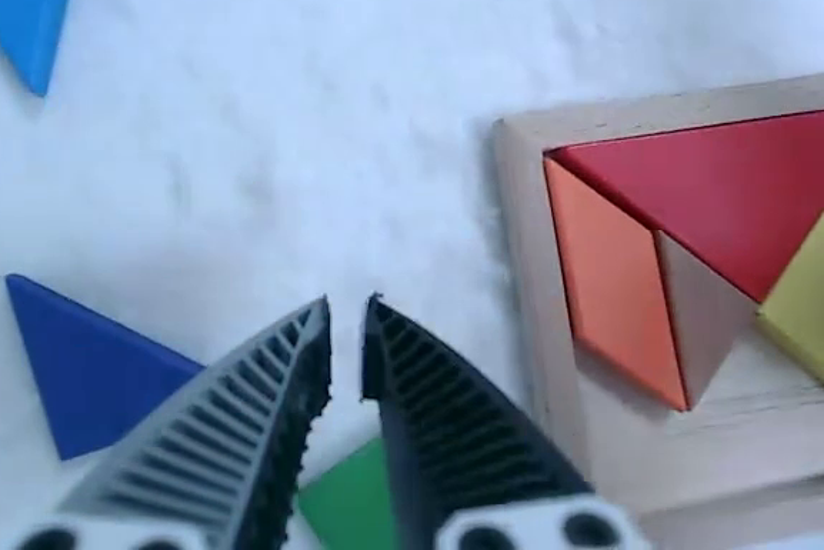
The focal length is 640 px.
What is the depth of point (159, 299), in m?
0.17
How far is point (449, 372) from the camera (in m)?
0.10
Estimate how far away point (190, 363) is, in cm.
16.0
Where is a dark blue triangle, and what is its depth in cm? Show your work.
Position in the image: (89, 365)
Opposite edges: (50, 431), (107, 318)
Size in the image = sqrt((107 - 50)^2 + (431 - 318)^2) = 127 px
True size: about 3.0 cm
Depth = focal length * true size / size in the image = 640 * 3.0 / 127 = 15.1 cm
